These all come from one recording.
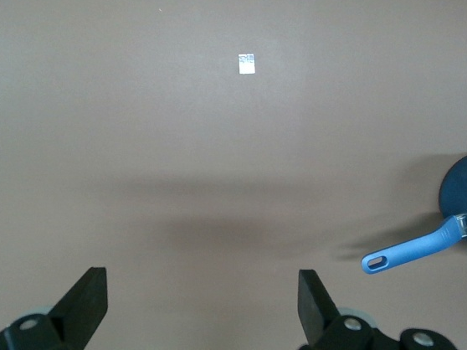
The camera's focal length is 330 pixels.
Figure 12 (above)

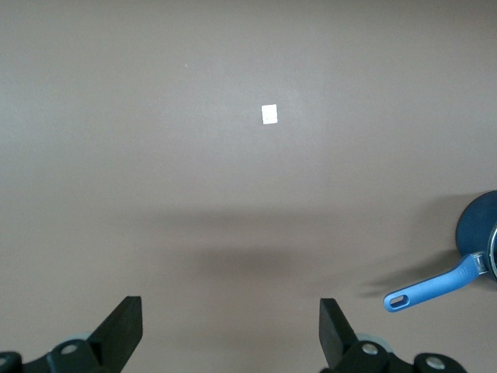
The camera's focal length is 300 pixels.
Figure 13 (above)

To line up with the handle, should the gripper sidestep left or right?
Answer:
Right.
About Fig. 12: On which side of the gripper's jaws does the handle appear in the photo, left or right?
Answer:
Right.
